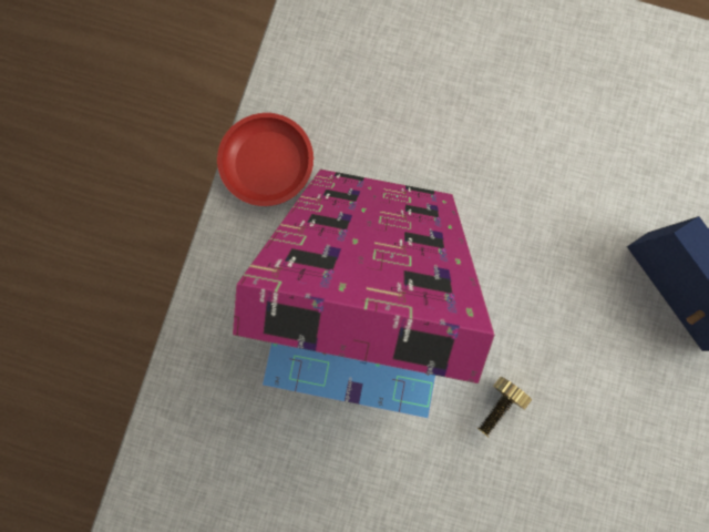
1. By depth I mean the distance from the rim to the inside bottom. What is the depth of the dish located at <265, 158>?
around 11 mm
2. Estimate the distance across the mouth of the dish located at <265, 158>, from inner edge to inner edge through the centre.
around 72 mm
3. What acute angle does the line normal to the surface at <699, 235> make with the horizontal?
around 90 deg
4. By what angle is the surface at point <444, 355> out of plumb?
around 59 deg
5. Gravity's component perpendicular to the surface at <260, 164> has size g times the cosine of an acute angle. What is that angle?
around 0 deg
